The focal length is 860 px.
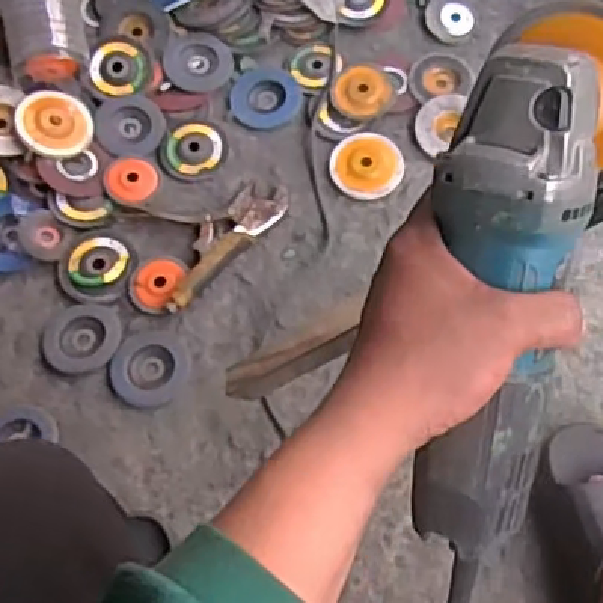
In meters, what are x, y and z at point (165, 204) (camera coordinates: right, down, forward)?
(-0.179, -0.129, 1.150)

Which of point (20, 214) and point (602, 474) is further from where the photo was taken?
point (20, 214)

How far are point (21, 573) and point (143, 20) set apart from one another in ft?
2.933

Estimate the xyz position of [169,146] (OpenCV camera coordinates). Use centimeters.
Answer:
(-17.7, -20.9, 117.1)

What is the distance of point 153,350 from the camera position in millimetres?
1061

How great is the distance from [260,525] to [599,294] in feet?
2.604

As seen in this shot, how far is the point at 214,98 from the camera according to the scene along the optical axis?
120.4 cm

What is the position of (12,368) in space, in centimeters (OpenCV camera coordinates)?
(-34.7, 8.0, 108.5)

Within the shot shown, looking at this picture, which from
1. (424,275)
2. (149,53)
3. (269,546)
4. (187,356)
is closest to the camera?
(269,546)

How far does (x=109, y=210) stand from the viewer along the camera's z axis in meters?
1.145

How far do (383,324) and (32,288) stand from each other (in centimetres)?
82.1

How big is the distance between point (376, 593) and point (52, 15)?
2.711 feet

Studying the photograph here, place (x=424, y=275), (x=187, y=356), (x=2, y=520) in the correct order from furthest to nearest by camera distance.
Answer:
(x=187, y=356), (x=2, y=520), (x=424, y=275)

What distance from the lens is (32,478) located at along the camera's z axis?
0.519 metres

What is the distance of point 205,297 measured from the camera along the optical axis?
1.096 metres

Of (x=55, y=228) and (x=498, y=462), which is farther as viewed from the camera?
(x=55, y=228)

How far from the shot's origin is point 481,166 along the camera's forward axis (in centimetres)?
36.8

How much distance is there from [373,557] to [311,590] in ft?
2.066

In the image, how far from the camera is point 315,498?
0.345m

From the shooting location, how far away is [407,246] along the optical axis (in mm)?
392

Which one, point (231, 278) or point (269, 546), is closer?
point (269, 546)

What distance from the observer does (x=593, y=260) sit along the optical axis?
1046 mm

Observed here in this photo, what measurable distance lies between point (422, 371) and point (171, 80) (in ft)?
3.074
